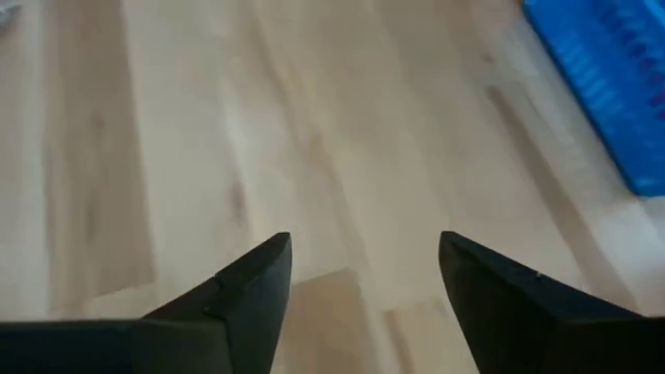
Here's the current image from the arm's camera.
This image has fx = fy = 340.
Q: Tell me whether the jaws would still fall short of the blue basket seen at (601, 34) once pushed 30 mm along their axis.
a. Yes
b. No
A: a
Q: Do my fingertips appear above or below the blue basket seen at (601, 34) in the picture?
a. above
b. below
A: b
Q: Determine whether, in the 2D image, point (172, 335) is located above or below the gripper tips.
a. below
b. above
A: a
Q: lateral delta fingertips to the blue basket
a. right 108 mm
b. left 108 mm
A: a
